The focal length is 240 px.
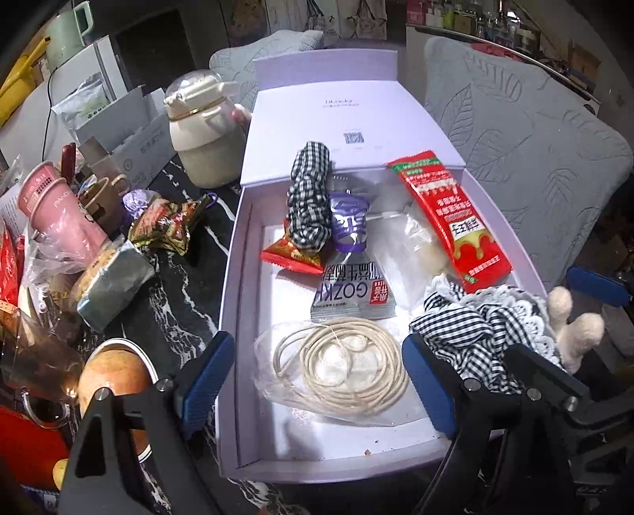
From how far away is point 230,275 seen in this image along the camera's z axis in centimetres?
15.5

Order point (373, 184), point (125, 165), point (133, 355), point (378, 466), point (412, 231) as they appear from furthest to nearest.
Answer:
1. point (125, 165)
2. point (373, 184)
3. point (412, 231)
4. point (133, 355)
5. point (378, 466)

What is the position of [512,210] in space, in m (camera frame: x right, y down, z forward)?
(0.348, -0.101, 0.320)

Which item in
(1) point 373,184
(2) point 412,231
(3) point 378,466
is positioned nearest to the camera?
(3) point 378,466

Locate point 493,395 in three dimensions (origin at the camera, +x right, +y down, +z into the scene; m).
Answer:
(0.063, 0.046, 0.060)

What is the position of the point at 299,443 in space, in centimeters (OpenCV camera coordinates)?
(-1.1, 11.8, 13.3)

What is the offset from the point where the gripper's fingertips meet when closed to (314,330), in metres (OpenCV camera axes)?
(-0.001, 0.008, 0.032)

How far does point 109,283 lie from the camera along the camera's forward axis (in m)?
0.18

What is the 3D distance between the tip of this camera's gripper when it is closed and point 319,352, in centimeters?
3.5

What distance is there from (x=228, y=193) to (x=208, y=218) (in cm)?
4.8

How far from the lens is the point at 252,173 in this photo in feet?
0.68

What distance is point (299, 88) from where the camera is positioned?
0.935 feet

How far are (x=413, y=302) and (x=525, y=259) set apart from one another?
10.1cm

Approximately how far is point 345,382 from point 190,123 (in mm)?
301

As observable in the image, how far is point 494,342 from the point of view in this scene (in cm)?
9.5

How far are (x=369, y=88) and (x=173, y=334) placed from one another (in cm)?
38.9

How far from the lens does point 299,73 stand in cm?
27.9

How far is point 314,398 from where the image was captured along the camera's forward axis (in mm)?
146

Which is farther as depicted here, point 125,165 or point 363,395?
point 125,165

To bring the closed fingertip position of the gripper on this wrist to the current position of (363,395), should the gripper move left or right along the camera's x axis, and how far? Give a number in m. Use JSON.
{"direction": "right", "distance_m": 0.031}

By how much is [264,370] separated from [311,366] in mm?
39

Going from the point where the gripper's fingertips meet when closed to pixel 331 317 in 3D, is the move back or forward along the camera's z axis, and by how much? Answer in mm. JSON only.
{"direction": "forward", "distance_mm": 41}

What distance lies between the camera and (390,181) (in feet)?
0.69

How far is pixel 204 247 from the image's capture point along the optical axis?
249 millimetres

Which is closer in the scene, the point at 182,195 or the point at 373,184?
the point at 373,184

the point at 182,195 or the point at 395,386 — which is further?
the point at 182,195

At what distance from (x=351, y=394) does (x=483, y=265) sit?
0.438 feet
